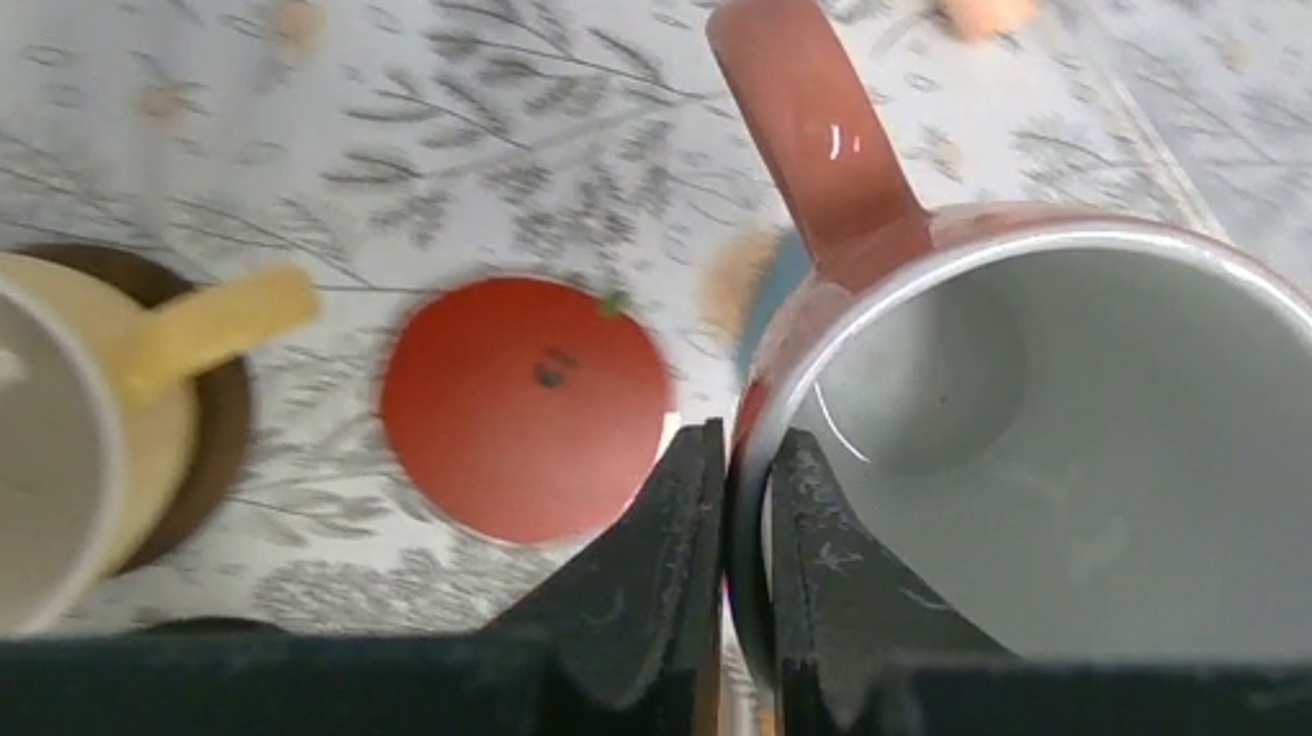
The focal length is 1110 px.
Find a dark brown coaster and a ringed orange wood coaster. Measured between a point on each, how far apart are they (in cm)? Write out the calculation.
Dark brown coaster: at (209, 490), depth ≈ 30.0 cm
Ringed orange wood coaster: at (528, 395), depth ≈ 32.6 cm
Gap across the image ≈ 8.5 cm
Depth gap = 32.6 - 30.0 = 2.6 cm
Straight-line distance = sqrt(gap across the image^2 + depth gap^2) = sqrt(8.5^2 + 2.6^2) = 8.9 cm
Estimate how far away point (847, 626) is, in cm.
8.1
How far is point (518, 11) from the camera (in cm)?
32.4
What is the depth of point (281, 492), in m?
0.311
